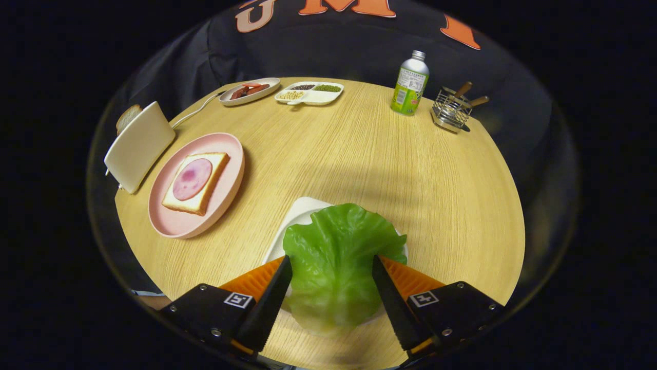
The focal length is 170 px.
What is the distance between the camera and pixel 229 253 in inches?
6.38

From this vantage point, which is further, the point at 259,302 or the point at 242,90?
the point at 242,90

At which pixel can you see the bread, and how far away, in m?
(197, 182), 0.185 m

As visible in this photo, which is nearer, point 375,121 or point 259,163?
point 259,163

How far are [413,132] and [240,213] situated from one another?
1.095ft

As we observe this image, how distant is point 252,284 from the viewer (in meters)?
0.088

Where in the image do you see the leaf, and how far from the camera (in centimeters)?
[333,257], 13.0 centimeters

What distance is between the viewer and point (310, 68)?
1.700 feet

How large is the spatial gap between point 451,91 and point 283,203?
18.29 inches

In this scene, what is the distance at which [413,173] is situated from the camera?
231mm

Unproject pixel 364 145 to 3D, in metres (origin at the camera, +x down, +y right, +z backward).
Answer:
(-0.086, 0.051, -0.261)

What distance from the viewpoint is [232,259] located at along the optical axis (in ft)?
0.521

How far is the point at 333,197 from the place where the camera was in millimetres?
210

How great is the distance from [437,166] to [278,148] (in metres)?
0.264

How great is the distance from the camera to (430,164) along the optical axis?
0.796 ft

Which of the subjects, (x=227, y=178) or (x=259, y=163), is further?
(x=259, y=163)

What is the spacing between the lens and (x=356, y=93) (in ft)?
1.240

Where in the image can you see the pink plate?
[174, 226]

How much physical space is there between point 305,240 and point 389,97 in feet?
1.481

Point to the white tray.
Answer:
[300, 213]

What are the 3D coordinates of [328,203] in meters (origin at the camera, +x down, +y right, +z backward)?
(0.015, -0.006, -0.197)
